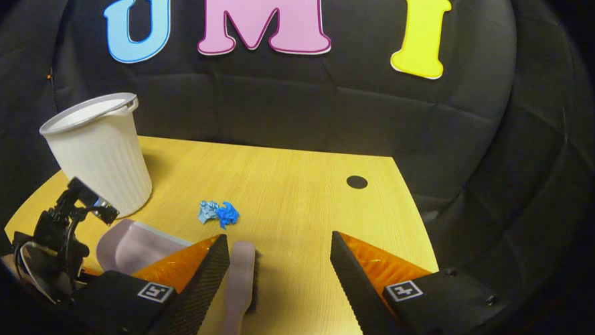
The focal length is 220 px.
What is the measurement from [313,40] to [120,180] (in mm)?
524

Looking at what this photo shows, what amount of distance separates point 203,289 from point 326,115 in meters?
0.520

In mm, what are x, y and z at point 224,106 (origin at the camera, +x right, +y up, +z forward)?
(-200, 190, 543)

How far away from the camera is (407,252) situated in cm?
31.1

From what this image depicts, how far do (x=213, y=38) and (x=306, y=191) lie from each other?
47.9 centimetres

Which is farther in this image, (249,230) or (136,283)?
(249,230)

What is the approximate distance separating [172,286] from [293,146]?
0.552 m

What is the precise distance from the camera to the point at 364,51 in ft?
1.391

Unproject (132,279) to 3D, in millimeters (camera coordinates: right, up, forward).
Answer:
(-73, -62, 63)

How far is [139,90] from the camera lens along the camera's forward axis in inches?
20.01

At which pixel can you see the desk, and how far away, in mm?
(304,197), 427 mm

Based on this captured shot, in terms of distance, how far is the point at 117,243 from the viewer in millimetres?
238

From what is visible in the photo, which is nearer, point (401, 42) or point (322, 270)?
point (322, 270)

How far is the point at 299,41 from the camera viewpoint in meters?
0.419

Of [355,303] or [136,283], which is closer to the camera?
[136,283]

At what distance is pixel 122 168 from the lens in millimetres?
283

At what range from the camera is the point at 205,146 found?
0.588 meters

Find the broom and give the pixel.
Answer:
(237, 298)

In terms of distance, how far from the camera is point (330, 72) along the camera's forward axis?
1.526ft
